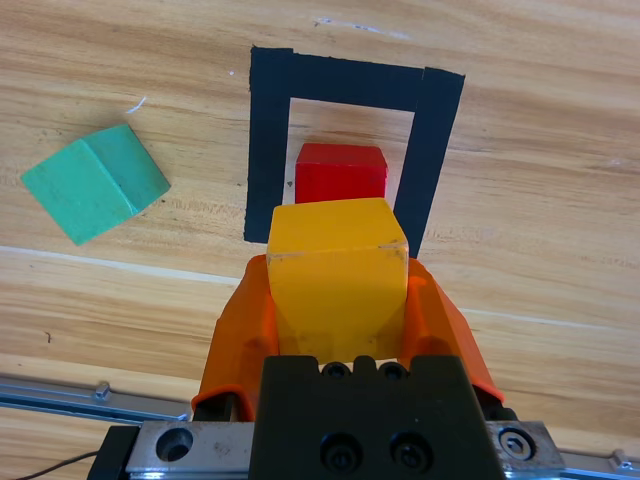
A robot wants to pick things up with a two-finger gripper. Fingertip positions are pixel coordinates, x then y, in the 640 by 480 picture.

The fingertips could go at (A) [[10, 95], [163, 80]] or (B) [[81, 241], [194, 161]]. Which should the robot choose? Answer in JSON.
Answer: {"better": "B", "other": "misses"}

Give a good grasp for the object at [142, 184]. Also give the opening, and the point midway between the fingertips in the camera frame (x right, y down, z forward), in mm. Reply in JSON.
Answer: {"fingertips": [[58, 124], [144, 233]], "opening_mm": 68, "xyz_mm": [-116, -35, 208]}

